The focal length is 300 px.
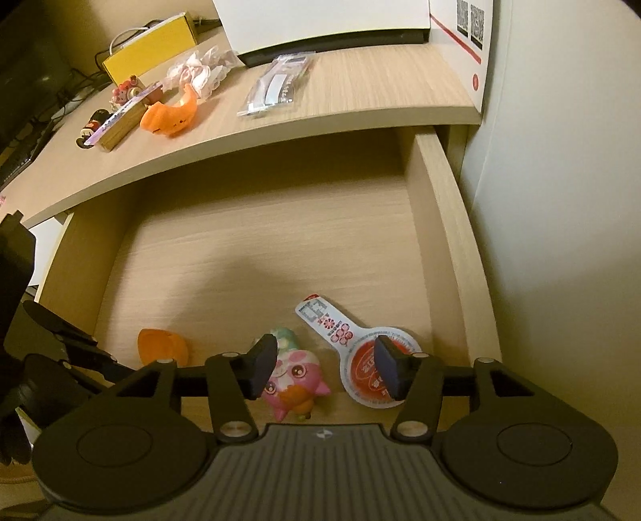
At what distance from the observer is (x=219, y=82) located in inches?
10.47

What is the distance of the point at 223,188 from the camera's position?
0.353 m

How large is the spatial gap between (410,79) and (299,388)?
259mm

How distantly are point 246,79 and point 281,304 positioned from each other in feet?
0.767

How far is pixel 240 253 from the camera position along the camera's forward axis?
0.301 metres

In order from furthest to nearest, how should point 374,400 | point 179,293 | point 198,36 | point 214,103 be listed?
point 198,36
point 179,293
point 214,103
point 374,400

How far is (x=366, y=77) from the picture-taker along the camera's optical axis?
210mm

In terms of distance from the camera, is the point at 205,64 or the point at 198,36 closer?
the point at 205,64

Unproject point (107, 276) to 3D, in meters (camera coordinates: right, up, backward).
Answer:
(-0.307, -0.008, -0.339)

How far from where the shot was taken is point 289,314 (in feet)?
0.848

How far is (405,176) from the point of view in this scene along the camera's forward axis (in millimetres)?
303

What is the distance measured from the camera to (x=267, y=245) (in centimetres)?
29.8

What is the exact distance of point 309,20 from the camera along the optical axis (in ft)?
0.744

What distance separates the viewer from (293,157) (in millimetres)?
354

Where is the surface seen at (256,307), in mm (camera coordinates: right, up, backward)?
(-63, -34, -268)

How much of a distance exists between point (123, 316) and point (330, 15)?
40.7cm

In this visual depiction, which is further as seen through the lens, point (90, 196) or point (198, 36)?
point (198, 36)

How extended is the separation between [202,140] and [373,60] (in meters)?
0.173

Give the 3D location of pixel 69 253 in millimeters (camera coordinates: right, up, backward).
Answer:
(-326, 21, -274)

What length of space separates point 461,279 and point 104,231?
1.424 feet

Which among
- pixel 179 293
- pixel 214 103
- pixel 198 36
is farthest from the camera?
pixel 198 36

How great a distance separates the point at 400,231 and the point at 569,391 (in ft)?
0.673

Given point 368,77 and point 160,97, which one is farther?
point 160,97
